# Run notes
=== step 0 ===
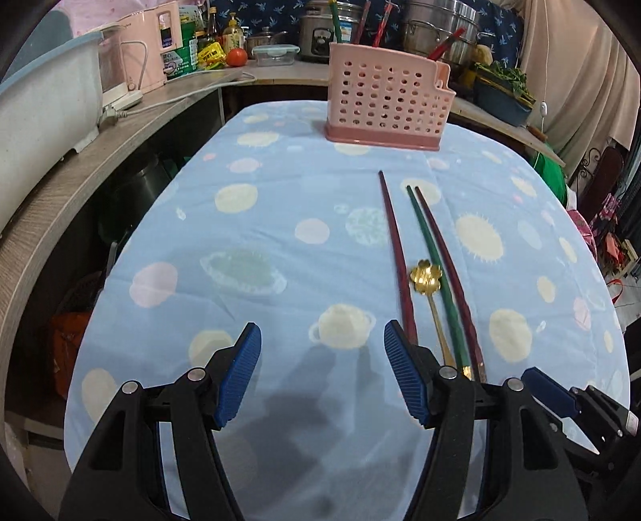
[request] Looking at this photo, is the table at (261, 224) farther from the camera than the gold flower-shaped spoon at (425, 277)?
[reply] Yes.
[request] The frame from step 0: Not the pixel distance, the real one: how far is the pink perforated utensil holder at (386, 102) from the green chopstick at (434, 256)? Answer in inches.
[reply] 8.8
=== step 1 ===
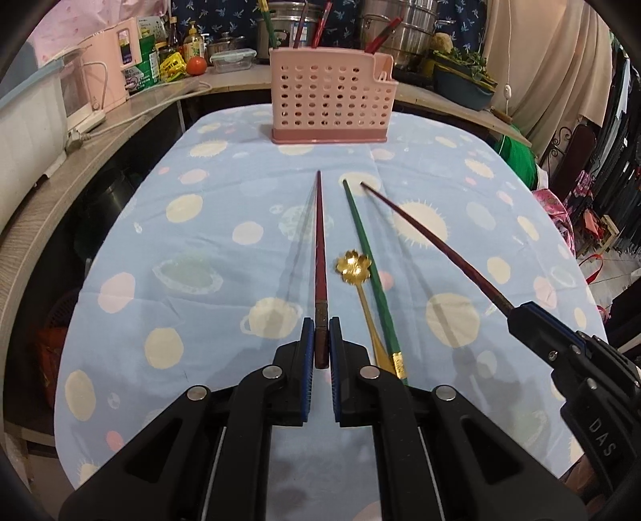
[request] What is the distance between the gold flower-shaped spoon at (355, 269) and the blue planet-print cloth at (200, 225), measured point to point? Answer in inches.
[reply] 6.2
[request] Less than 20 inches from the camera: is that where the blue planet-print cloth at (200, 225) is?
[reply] Yes.
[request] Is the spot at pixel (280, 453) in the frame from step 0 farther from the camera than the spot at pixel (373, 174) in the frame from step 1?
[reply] No.
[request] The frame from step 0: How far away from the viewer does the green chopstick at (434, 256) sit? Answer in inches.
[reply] 7.8
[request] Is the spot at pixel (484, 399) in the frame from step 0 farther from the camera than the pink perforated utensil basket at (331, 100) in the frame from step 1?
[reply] No.
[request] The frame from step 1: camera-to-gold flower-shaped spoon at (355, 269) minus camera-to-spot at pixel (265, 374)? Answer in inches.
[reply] 4.8
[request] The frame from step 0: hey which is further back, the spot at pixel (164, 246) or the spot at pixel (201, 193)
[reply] spot at pixel (201, 193)
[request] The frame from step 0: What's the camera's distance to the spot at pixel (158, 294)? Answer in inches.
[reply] 6.4
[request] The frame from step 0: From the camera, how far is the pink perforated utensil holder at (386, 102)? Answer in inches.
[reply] 10.8
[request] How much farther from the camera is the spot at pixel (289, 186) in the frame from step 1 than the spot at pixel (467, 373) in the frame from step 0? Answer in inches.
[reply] 5.2
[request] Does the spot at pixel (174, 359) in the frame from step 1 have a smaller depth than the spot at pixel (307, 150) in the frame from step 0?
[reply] Yes.
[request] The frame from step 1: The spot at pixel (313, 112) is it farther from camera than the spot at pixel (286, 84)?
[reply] Yes.
